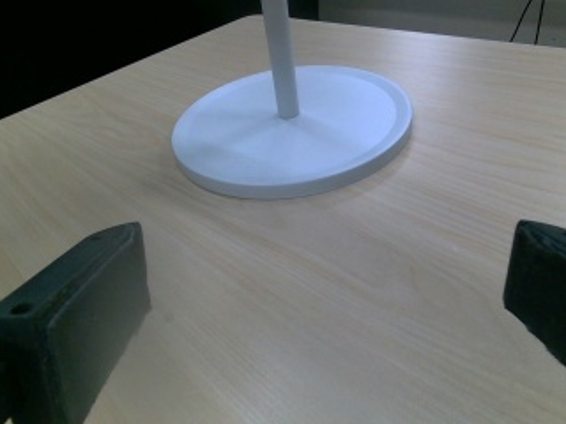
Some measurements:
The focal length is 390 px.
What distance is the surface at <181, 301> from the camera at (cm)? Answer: The surface at <181, 301> sits about 21.4 cm away.
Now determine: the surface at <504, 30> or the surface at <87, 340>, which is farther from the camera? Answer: Probably the surface at <504, 30>.
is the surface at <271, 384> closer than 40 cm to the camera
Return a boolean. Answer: true
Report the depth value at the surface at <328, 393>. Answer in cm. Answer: 16.4 cm or so.
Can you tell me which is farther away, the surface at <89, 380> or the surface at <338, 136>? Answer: The surface at <338, 136>.
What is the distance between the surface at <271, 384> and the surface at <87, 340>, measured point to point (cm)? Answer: 12.0 cm or so.
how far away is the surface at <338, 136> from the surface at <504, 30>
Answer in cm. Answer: Close to 128.8 cm.
